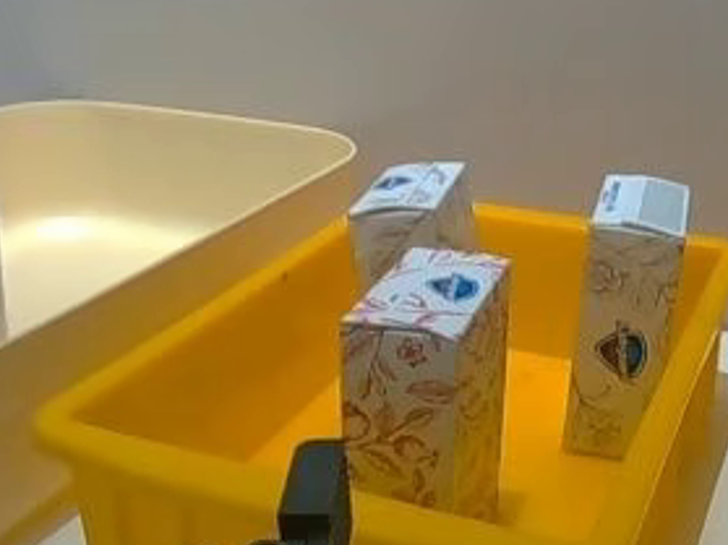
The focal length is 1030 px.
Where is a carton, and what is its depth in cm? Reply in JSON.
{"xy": [637, 228], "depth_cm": 37.0}
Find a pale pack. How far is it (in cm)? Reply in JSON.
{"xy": [418, 204], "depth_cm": 38.2}
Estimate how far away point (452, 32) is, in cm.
53.3
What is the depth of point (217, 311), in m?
0.37
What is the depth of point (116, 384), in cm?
32.1
